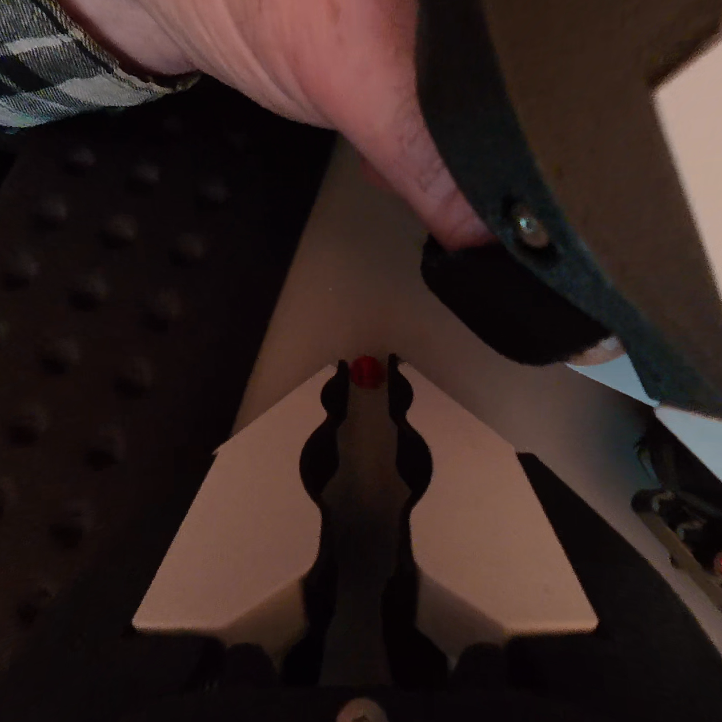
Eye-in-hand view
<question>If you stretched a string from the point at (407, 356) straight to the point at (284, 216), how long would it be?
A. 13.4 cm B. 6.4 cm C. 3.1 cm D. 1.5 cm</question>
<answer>B</answer>
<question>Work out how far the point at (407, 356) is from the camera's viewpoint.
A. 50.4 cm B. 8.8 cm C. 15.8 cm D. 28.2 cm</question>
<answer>C</answer>
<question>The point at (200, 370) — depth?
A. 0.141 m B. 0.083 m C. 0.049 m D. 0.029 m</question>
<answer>A</answer>
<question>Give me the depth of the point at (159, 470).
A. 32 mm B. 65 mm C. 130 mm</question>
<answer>C</answer>
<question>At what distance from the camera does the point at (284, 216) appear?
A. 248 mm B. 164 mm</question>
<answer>B</answer>
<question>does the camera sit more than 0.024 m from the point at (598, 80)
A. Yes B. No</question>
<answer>A</answer>
